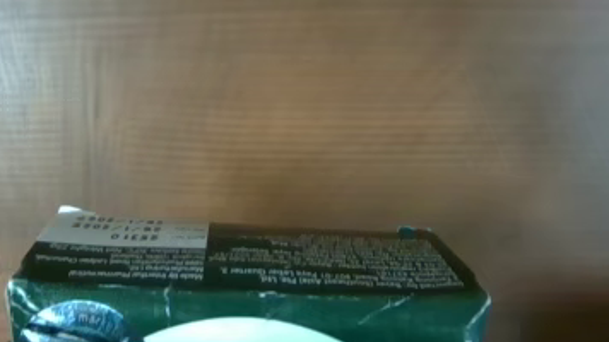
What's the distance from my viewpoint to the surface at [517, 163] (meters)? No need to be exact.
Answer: Approximately 0.16 meters
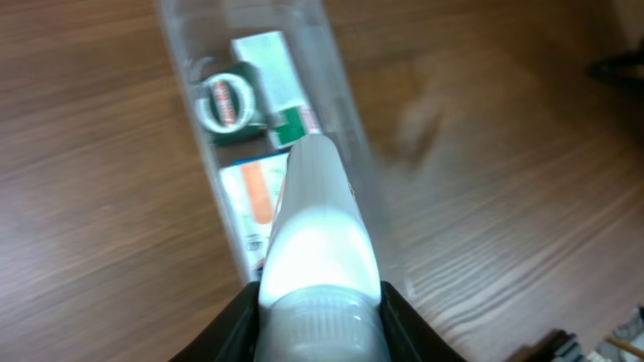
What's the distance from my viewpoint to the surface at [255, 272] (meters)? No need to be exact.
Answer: Approximately 0.27 meters
